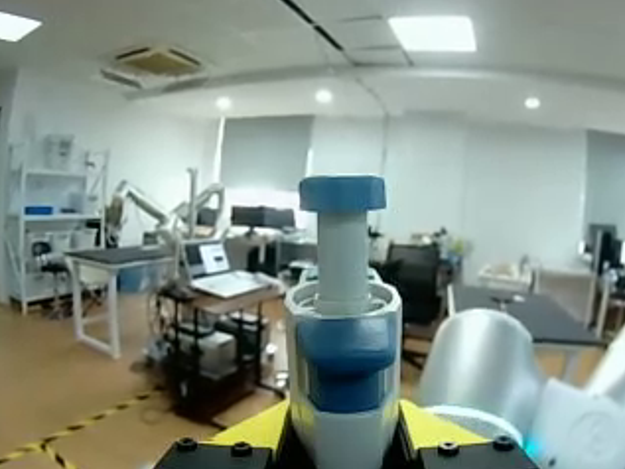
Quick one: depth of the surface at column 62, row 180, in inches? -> 166.1 in.
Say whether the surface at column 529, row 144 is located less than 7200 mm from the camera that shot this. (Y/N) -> Y.
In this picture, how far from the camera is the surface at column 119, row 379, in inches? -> 99.4 in.
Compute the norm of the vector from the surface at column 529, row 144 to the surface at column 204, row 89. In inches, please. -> 157.6 in.
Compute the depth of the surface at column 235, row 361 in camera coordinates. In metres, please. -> 2.739 m.
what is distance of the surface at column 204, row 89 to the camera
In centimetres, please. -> 454.6 cm.
